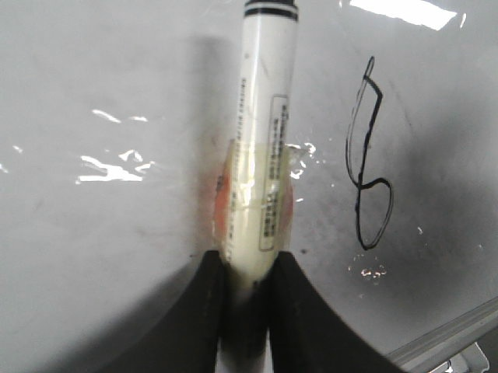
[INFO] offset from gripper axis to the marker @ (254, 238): right by 0.2 cm and up by 2.0 cm
